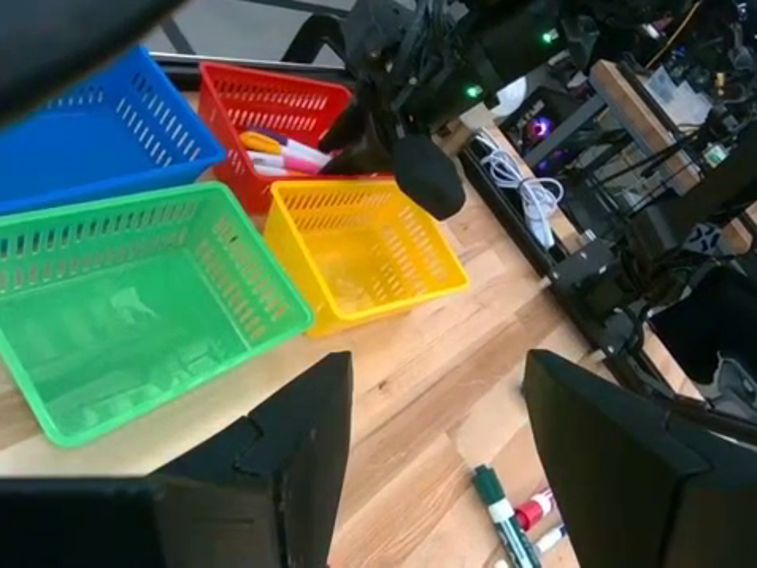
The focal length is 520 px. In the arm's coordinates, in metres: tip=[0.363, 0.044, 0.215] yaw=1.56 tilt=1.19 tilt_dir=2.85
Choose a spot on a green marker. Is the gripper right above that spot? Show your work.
Green marker: at (522, 544)
Going straight down, the gripper lands: below the image
Gap right in the image ≈ 0.243 m
Gap up in the image ≈ 0.059 m
Image right, in the arm's axes = (cos(yaw), sin(yaw)) = (cos(1.56), sin(1.56)) = (0.011, 1.000)
Image up, in the arm's axes = (-sin(yaw), cos(yaw)) = (-1.000, 0.011)
Move = gap right × image right + gap up × image up = 0.243 × (0.011, 1.000) + 0.059 × (-1.000, 0.011) = (-0.056, 0.244) m
New position = tip + move = (0.363, 0.044) + (-0.056, 0.244) = (0.307, 0.288) m
Distance to move = √((-0.056)² + 0.244²) = 0.250 m
Lined up (within 0.02 m)? 0.250 ≥ 0.02, so no
